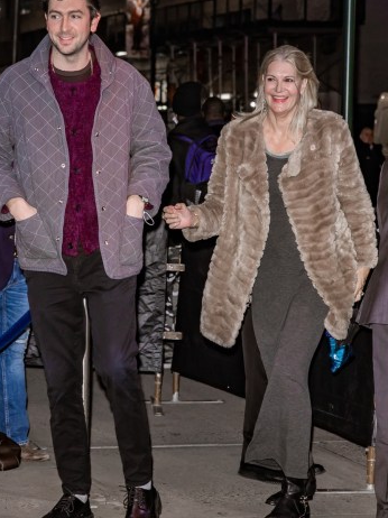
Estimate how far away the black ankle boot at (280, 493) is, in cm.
600.4
